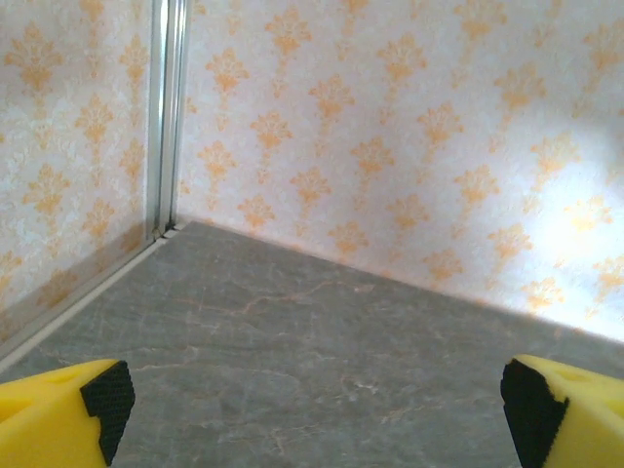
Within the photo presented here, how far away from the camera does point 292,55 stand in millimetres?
485

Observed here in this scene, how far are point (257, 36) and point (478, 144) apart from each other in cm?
31.1

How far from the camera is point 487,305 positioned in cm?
55.0

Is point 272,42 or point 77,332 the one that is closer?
point 77,332

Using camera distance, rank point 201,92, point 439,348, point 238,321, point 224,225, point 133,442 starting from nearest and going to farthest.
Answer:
point 133,442 → point 238,321 → point 439,348 → point 201,92 → point 224,225

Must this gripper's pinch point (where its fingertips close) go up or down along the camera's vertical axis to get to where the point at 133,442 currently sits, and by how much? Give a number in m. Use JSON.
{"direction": "down", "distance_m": 0.117}

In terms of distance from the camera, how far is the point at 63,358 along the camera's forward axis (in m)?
0.329

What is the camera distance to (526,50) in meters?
0.431

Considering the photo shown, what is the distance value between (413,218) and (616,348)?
12.91 inches

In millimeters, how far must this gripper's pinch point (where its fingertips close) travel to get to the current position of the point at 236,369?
288

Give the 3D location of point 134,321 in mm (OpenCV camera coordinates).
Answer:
(-175, 87, 385)

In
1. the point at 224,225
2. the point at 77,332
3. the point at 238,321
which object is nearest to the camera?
the point at 77,332

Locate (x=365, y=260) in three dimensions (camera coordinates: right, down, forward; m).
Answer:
(0.087, 0.039, 0.576)

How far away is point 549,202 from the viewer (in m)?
0.490

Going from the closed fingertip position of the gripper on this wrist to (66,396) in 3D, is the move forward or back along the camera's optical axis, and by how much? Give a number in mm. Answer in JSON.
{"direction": "back", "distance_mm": 19}

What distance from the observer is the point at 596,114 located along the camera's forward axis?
44.2 centimetres

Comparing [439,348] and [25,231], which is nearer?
[25,231]

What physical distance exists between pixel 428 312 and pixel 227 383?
0.284 metres

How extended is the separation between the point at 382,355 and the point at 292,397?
120mm

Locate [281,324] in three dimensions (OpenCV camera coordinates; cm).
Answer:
(-2.9, 9.9, 42.6)

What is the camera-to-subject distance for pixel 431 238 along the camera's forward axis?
1.775 feet

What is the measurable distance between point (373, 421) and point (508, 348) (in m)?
0.233

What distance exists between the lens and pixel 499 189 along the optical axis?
497mm

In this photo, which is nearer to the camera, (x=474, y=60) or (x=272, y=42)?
(x=474, y=60)

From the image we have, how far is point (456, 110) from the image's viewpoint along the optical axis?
18.54 inches

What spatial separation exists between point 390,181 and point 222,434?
36.7cm

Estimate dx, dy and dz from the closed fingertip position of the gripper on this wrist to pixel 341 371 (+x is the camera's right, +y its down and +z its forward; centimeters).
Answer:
(3.3, 10.2, 28.8)
